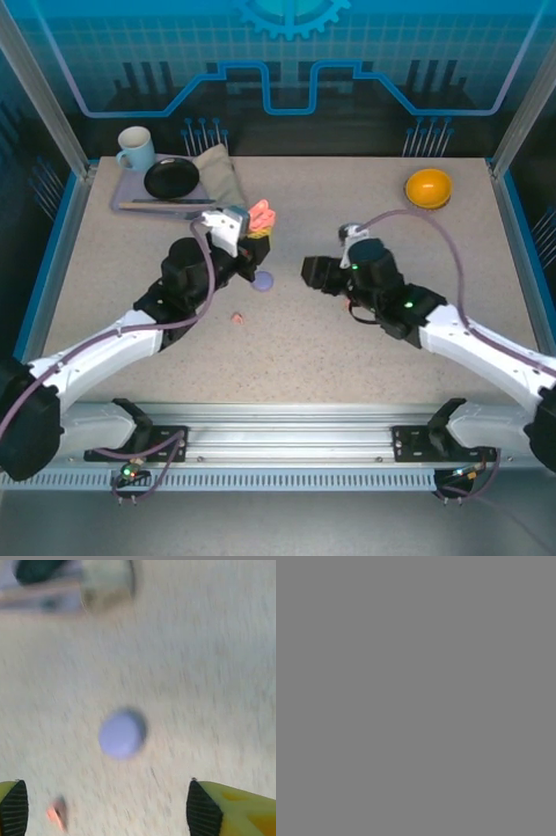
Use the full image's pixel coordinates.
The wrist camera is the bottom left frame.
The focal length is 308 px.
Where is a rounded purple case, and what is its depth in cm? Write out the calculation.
Location: (122, 733)
Opposite edges: (103, 751), (143, 717)
Size in pixels = sqrt((143 - 103)^2 + (751 - 717)^2) = 52 px
Real size ≈ 5.6 cm
Depth = focal length * real size / size in pixels = 308 * 5.6 / 52 = 33.2 cm
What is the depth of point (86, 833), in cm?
30.3
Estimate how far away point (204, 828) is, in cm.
8.1
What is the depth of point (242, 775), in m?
0.26
